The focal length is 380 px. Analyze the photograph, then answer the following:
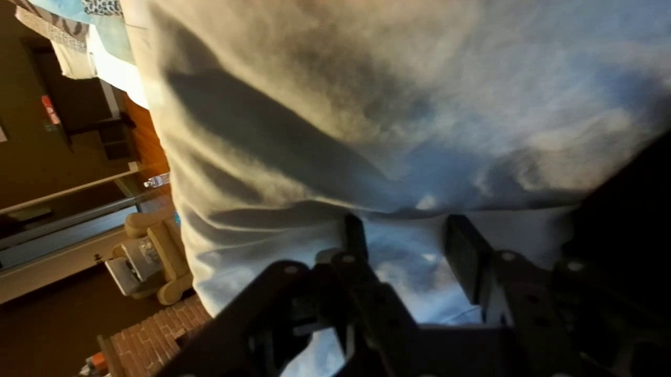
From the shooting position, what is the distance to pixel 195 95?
4.91 inches

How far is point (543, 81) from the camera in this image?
11.4 centimetres

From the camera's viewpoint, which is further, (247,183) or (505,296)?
(247,183)

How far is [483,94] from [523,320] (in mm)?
67

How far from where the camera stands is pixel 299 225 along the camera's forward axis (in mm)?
155

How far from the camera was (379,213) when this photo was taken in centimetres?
15.8

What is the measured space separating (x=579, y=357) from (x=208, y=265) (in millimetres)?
133

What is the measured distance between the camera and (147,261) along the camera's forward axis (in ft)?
14.327

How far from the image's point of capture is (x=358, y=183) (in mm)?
146

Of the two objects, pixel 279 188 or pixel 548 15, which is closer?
pixel 548 15

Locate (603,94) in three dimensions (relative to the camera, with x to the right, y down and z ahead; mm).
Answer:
(80, -29, 116)

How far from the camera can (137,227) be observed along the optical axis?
4371 mm

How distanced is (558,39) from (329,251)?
10.5 cm

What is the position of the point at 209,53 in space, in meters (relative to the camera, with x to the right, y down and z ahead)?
(-0.040, -0.043, 0.120)

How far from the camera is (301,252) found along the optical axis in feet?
0.532

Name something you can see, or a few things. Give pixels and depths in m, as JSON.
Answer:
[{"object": "cloth", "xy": [293, 131], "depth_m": 0.135}]

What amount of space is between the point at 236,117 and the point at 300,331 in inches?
2.88
